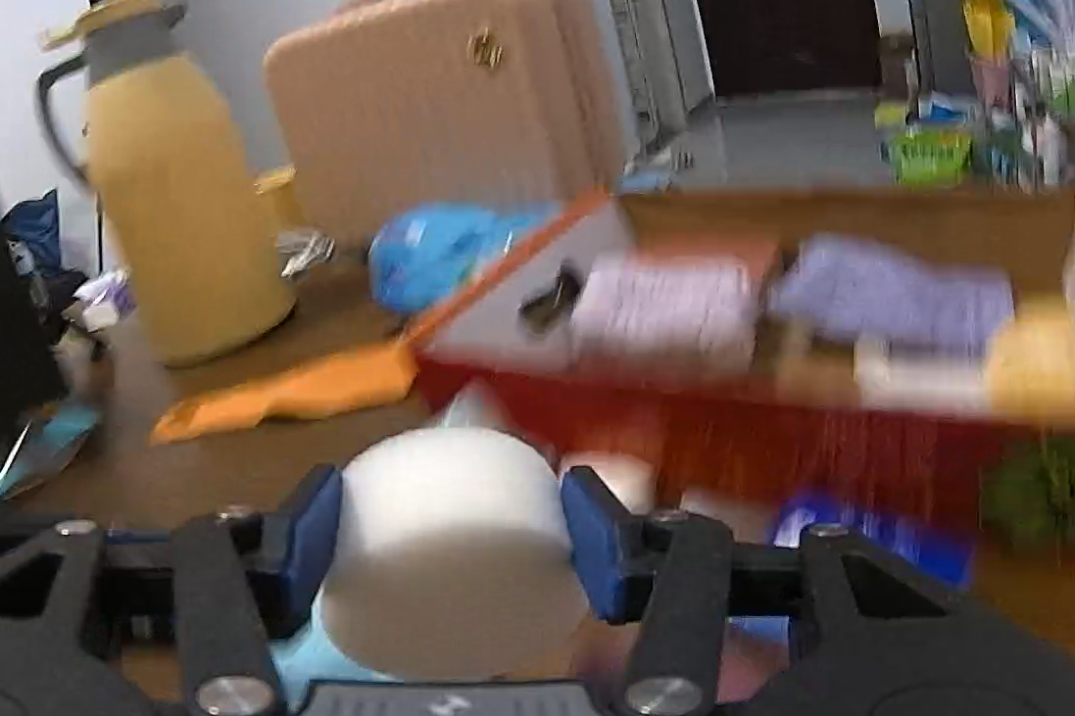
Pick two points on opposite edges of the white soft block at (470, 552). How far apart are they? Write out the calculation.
Physical size ≈ 3.9 cm
Endpoints: (335, 552), (568, 552)
Apparent size = 568 − 335 = 233 px
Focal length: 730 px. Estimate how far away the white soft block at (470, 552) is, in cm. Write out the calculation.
Depth = focal length × physical size ÷ apparent size = 730 × 3.9 ÷ 233 = 12.2 cm
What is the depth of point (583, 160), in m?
0.589
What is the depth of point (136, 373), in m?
0.615
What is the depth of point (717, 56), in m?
4.331
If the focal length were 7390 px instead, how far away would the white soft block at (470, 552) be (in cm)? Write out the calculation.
Depth = focal length × physical size ÷ apparent size = 7390 × 3.9 ÷ 233 = 123.7 cm
